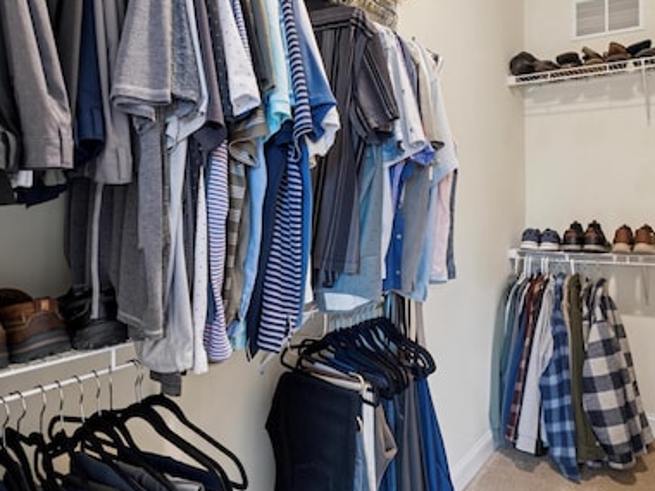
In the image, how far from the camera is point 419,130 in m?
1.37

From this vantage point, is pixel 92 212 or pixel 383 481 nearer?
pixel 92 212

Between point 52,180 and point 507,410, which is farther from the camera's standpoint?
point 507,410

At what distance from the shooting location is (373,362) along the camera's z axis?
5.34 ft

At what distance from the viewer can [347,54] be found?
4.23ft

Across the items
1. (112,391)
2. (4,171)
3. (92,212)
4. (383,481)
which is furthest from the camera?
(383,481)

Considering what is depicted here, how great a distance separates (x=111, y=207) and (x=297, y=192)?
1.17 feet

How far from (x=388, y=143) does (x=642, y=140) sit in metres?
1.93

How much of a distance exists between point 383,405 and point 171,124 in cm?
107

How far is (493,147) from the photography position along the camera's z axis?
8.38 ft

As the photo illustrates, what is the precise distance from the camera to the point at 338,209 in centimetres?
131

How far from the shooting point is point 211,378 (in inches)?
59.6

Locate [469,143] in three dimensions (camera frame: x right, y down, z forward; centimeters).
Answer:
(68, -48, 233)

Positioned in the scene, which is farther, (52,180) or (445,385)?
(445,385)

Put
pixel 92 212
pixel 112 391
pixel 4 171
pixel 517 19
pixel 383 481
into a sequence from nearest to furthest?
pixel 4 171
pixel 92 212
pixel 112 391
pixel 383 481
pixel 517 19

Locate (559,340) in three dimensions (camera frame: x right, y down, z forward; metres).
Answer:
(1.13, 0.46, 2.38)

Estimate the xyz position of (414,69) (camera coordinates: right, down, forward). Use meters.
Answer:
(0.28, -0.55, 1.55)

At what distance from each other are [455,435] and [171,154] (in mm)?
1922

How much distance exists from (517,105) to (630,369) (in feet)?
5.07

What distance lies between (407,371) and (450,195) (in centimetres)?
60

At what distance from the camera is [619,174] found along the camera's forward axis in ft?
8.54

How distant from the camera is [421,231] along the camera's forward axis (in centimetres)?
159

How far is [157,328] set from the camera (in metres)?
0.88
